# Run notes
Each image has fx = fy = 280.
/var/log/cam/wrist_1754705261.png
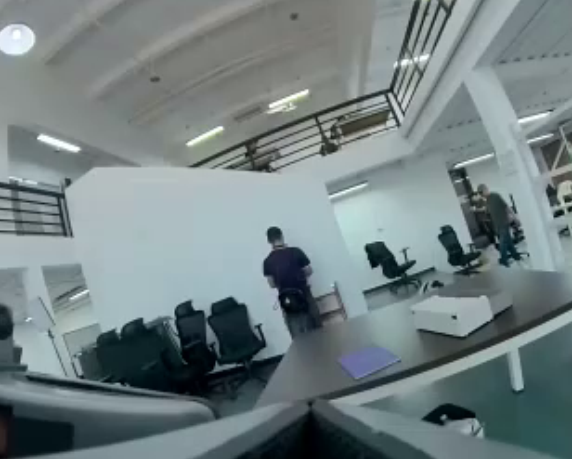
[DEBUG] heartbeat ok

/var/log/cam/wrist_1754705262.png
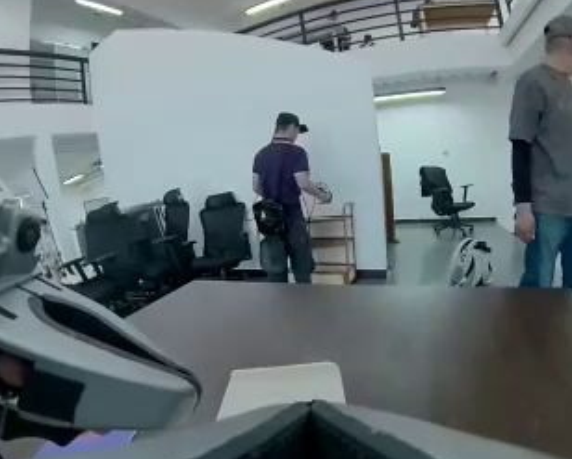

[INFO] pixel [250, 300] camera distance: 0.78 meters
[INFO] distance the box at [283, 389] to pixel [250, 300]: 0.49 meters
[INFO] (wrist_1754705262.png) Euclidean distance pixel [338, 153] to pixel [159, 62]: 2.60 meters
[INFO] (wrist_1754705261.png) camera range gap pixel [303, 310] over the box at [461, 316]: 1.96 meters
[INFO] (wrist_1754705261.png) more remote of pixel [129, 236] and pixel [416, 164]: Pixel [416, 164]
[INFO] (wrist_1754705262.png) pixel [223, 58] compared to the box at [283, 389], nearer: The box at [283, 389]
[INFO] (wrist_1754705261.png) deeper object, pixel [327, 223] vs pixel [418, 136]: Pixel [418, 136]
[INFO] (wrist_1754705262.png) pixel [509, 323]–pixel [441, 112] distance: 5.15 meters
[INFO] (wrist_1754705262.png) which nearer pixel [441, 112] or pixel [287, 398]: Pixel [287, 398]
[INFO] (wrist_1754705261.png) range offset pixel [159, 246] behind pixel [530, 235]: 1.63 meters
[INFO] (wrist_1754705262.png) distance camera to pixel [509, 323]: 0.43 meters
